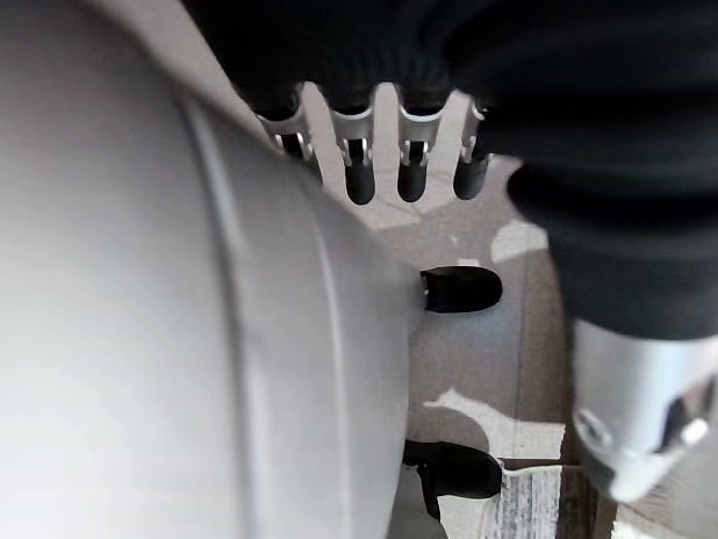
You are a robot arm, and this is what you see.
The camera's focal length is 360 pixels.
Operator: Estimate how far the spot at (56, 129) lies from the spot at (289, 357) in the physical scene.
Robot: Approximately 0.066 m
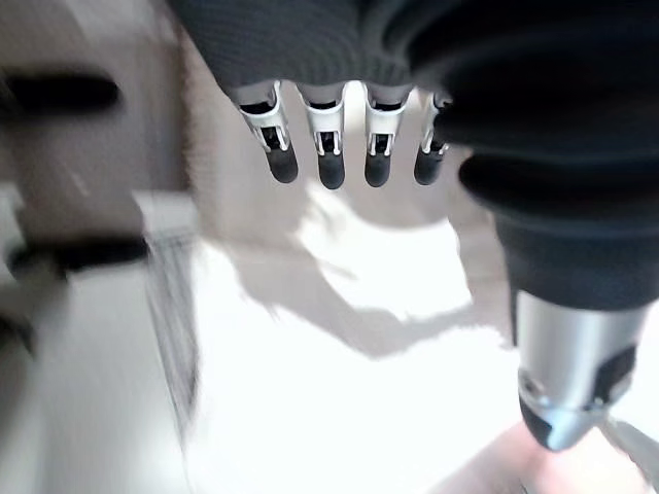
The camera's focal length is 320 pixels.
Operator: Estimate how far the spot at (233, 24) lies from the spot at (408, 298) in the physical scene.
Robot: Approximately 0.350 m
